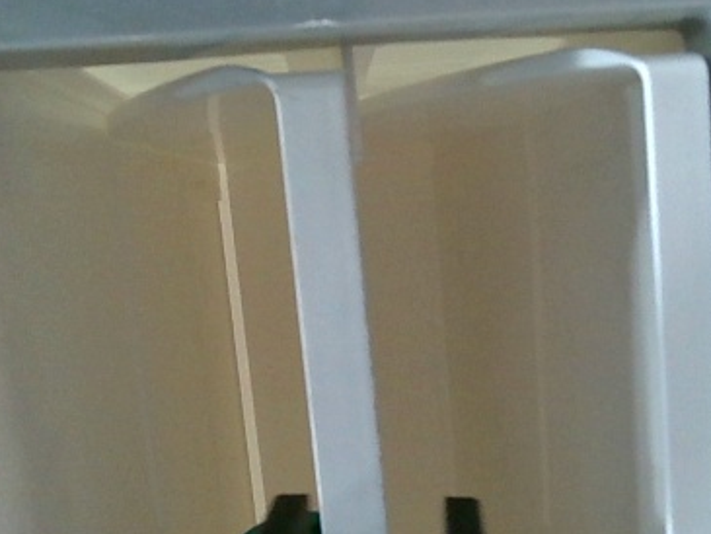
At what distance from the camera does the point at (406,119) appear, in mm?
Roughly 205 millimeters from the viewpoint.

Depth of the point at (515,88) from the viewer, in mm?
162 millimeters from the camera.

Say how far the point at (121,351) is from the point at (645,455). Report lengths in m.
Around 0.130 meters, point to point.

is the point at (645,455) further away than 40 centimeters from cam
No

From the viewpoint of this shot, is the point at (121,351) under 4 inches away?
No

